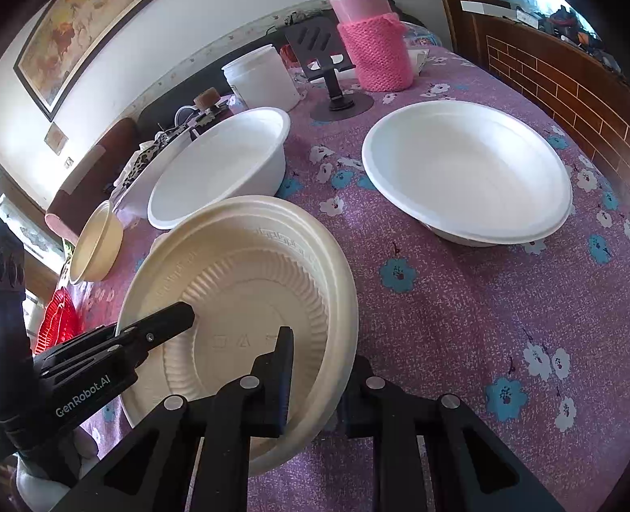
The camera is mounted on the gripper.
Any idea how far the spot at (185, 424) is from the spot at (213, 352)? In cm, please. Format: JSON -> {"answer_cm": 8.8}
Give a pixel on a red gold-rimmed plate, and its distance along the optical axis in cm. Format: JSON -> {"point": null, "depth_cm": null}
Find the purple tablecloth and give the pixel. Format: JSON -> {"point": [453, 314]}
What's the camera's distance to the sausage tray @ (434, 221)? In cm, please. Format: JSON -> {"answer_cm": null}
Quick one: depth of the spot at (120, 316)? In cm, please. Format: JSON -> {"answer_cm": 12.0}
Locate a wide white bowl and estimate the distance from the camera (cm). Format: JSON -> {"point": [466, 172], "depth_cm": 15.7}
